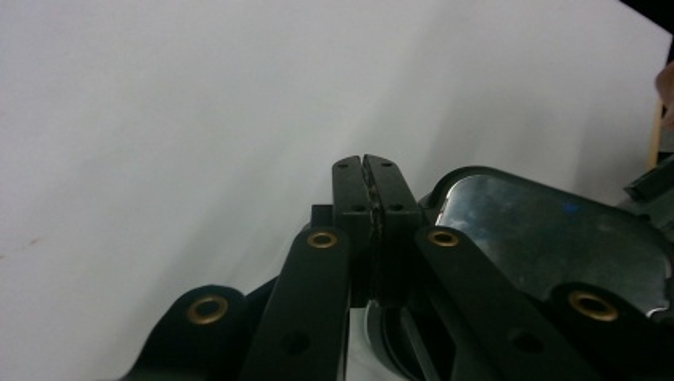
From the viewpoint of this photo, the surface at (x=80, y=165) is eighteen centimetres away.
From where the picture was taken, the surface at (x=40, y=62) is about nineteen centimetres away.
The distance from the camera to the surface at (x=598, y=92) is thirty-one centimetres.
Comparing how far the surface at (x=457, y=140) and the surface at (x=267, y=273) are from the camera, the farther is the surface at (x=457, y=140).
The surface at (x=209, y=116) has a depth from the camera of twenty centimetres.
The surface at (x=313, y=194) sits twenty centimetres from the camera.
The straight-line distance between the surface at (x=80, y=165) and the surface at (x=598, y=92) is forty centimetres.
